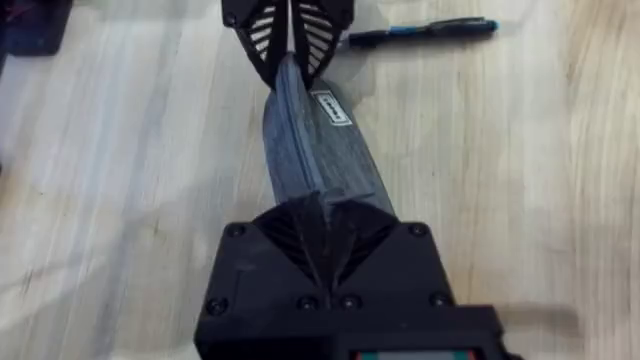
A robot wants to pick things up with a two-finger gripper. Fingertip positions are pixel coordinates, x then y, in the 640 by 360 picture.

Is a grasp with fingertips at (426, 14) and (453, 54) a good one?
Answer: Yes

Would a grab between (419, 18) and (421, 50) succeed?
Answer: Yes

